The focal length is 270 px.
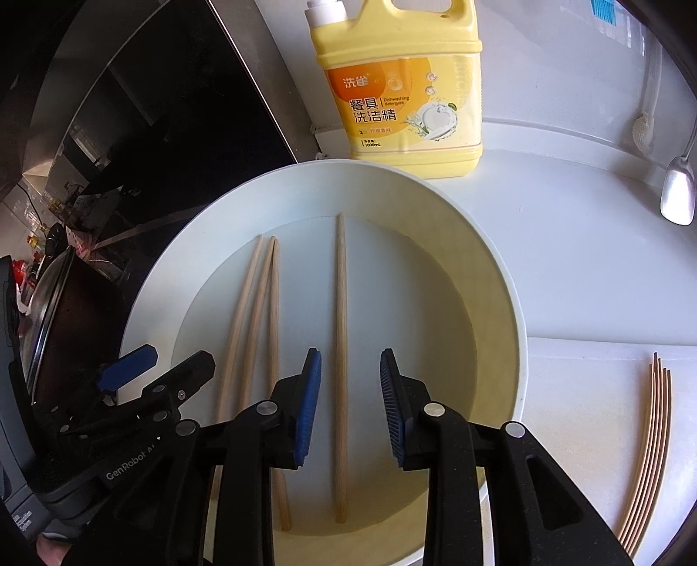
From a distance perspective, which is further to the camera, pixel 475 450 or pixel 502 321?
pixel 502 321

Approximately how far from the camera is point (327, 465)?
14.6cm

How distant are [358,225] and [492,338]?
142 mm

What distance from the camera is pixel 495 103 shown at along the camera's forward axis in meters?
0.217

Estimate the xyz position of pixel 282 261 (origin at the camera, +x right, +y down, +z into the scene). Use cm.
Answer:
(-5.9, -3.2, 22.7)

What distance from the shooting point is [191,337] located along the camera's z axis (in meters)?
0.220

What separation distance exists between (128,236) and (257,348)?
1.819 ft

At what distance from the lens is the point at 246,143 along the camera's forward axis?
0.821ft

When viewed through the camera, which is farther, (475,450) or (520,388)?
(520,388)

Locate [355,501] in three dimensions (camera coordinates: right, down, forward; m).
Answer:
(0.003, 0.126, 0.131)

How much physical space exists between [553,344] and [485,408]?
8.3 centimetres

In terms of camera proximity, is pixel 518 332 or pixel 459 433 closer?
pixel 459 433

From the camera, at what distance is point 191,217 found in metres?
0.374

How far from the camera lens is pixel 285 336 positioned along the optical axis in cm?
19.4

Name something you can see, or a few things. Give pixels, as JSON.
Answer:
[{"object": "shiny metal spoon", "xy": [677, 191]}]

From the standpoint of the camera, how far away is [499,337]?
11.9cm

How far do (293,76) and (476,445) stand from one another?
14.50 inches

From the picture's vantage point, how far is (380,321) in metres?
0.180
